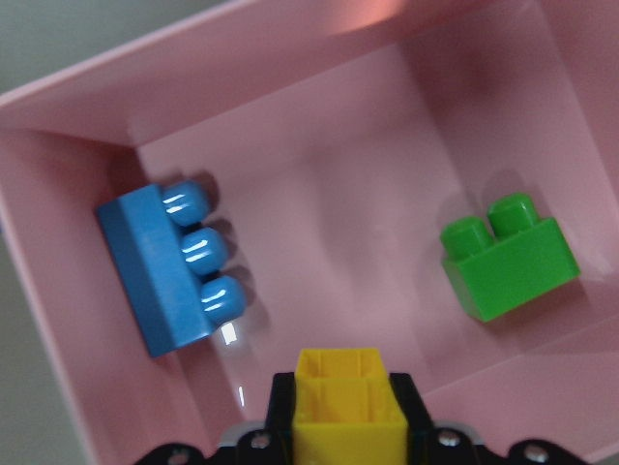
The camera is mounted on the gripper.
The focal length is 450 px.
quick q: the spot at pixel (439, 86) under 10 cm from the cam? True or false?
false
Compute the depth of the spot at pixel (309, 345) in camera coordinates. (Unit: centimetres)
29.0 cm
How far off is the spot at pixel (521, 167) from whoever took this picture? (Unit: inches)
11.4 in
